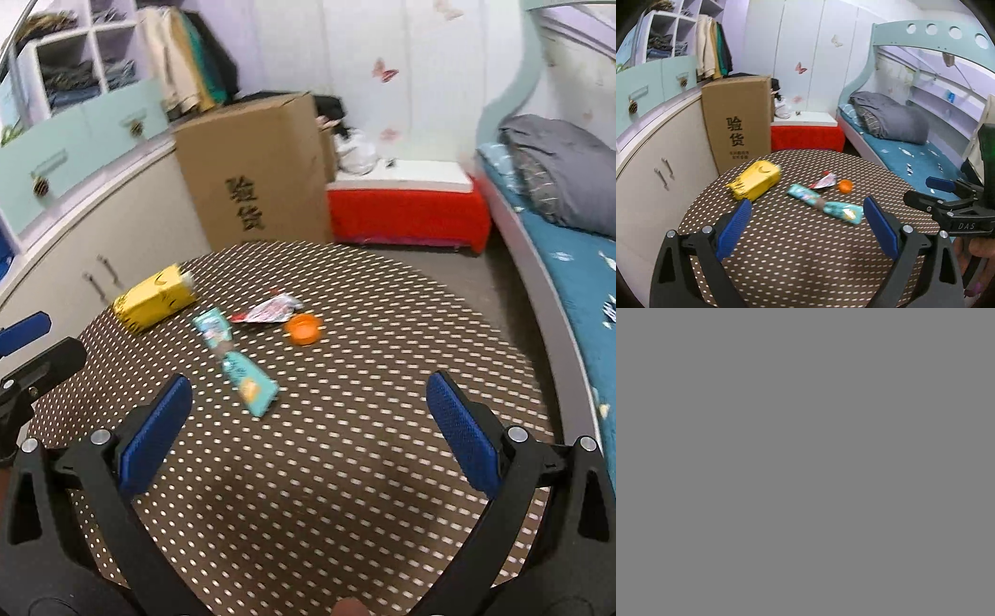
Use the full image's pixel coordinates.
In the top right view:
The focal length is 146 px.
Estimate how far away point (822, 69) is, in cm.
135.5
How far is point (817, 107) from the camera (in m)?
1.625
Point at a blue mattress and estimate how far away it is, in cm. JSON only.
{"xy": [912, 156], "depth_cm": 103.6}
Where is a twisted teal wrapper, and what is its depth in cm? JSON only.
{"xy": [824, 203], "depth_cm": 24.6}
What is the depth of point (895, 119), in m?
1.136
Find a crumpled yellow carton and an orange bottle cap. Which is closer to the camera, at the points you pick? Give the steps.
Crumpled yellow carton: pixel (755, 181), depth: about 23.3 cm
Orange bottle cap: pixel (845, 186), depth: about 29.4 cm
Comparison: 23.3 < 29.4
Closer: crumpled yellow carton
